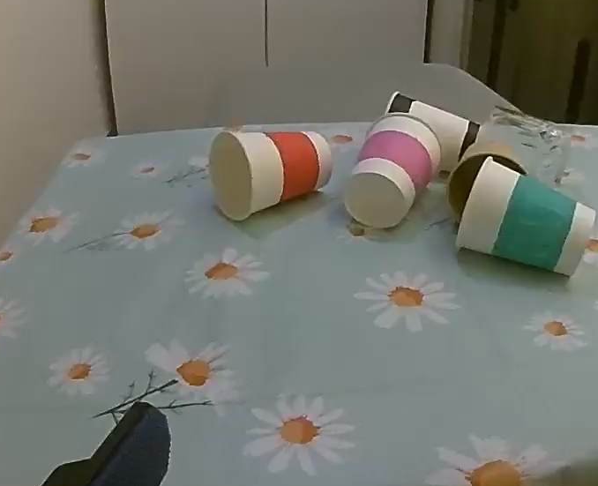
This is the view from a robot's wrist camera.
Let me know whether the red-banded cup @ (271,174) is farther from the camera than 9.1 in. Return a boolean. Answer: true
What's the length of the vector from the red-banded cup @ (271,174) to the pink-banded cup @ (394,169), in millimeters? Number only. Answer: 98
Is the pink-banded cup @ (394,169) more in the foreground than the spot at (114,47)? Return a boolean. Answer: true
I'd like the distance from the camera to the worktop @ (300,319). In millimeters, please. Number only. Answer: 347
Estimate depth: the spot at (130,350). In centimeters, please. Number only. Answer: 32.6
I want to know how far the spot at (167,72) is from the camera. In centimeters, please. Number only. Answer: 163.0
